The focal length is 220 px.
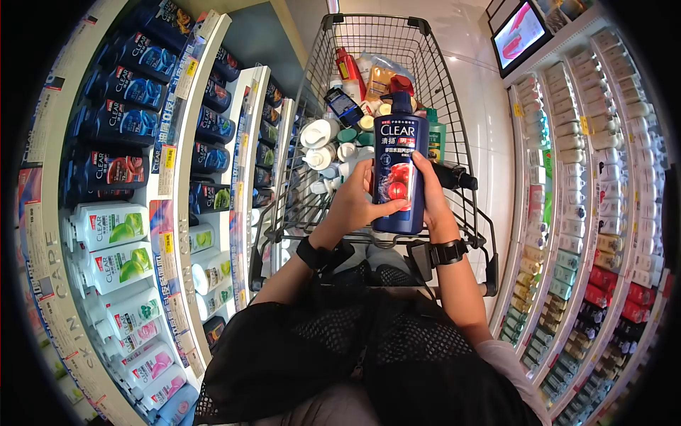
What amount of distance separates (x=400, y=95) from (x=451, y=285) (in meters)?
0.327

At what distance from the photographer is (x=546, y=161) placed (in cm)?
104.6

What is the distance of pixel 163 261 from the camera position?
30.8cm

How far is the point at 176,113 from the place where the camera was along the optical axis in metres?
0.298

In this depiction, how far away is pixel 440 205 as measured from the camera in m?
0.313

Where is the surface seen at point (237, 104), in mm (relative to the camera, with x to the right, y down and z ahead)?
(-378, -386, 598)

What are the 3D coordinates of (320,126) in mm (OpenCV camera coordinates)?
(-70, -233, 516)

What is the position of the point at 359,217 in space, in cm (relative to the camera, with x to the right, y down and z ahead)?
(1.5, -0.1, 31.3)

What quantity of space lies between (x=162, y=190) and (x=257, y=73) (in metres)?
0.526

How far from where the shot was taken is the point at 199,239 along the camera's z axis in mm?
564

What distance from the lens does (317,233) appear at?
1.074 feet

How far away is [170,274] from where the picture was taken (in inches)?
12.74

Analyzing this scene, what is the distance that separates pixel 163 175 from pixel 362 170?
373mm

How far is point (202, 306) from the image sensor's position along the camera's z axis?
47.9cm

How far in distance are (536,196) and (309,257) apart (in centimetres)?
151.5

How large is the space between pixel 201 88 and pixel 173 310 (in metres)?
0.474

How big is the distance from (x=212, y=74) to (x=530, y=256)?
191.7cm

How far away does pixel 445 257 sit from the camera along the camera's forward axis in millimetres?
323
